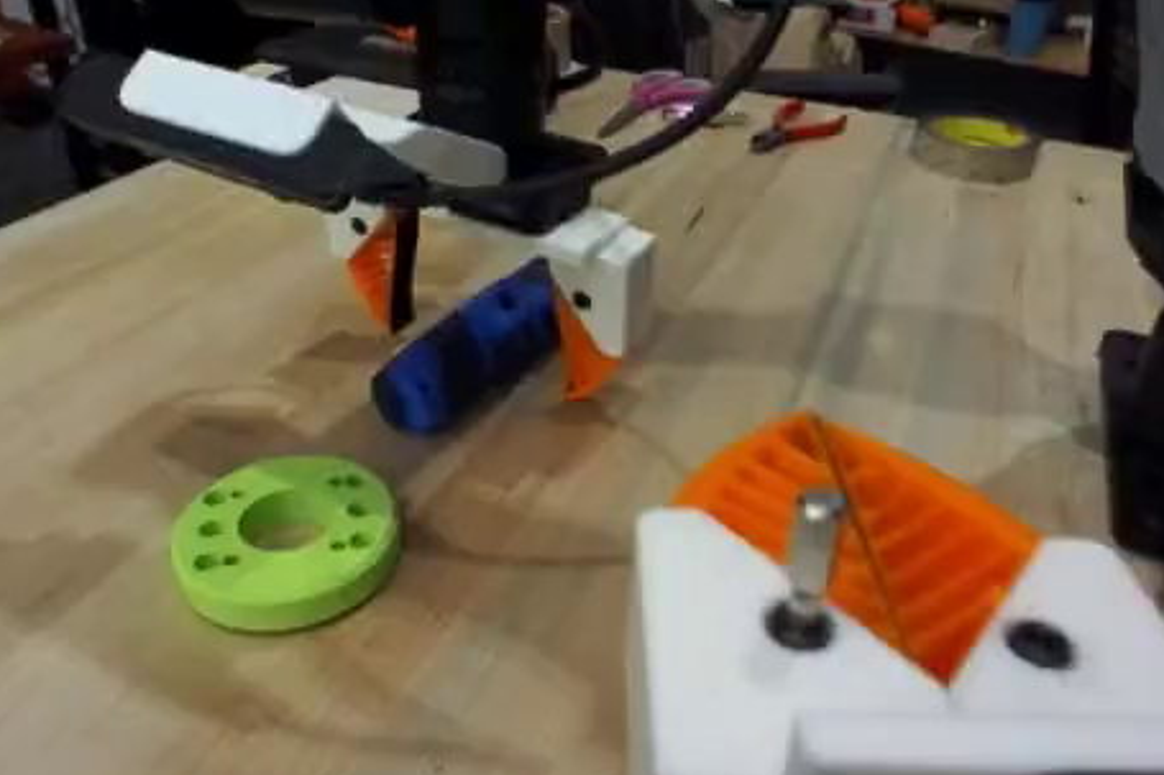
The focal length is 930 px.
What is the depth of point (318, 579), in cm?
35.3
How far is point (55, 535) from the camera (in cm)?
39.4
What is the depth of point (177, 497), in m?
0.417
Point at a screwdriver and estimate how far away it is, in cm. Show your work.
Location: (454, 359)
Edges: (448, 315), (500, 387)
Apparent size = sqrt((500 - 448)^2 + (387 - 315)^2) = 89 px
Real size: about 4.6 cm
Distance from the camera = focal length * real size / apparent size = 930 * 4.6 / 89 = 48.1 cm
